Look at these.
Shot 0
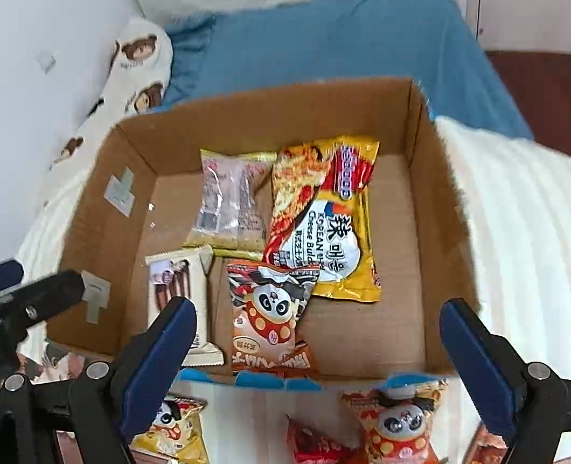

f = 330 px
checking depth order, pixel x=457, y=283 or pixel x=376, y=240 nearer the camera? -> Pixel x=457, y=283.
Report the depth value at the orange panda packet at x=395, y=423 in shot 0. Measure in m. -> 0.248 m.
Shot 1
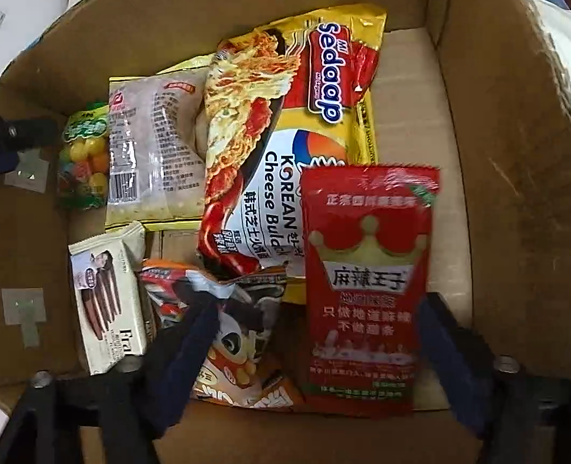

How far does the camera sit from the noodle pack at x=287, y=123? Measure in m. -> 0.170 m.
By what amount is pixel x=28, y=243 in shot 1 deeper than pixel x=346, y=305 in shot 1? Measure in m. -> 0.084 m.
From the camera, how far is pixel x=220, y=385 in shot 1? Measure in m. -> 0.190 m.
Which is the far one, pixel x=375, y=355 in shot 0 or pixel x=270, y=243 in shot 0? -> Pixel x=270, y=243 in shot 0.
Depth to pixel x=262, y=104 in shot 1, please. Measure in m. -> 0.178 m.
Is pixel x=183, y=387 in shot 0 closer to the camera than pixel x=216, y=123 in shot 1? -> Nope.
